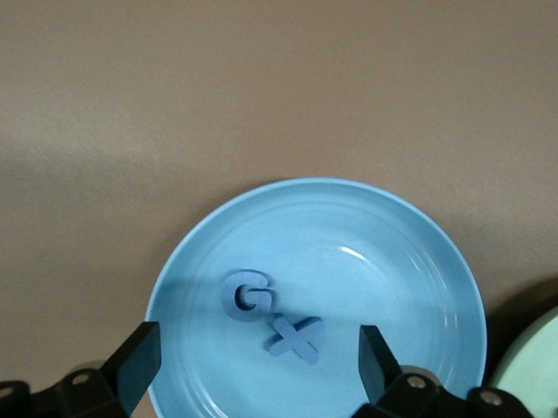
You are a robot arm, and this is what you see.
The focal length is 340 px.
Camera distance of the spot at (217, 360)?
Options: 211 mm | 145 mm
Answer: 211 mm
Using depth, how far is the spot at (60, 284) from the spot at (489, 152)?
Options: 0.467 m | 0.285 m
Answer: 0.285 m
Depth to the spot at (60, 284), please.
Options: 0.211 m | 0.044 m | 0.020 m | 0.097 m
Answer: 0.211 m
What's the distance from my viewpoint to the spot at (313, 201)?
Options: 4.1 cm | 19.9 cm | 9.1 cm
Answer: 19.9 cm
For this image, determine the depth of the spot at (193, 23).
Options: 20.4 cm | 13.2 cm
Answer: 20.4 cm
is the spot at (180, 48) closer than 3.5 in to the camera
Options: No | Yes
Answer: No
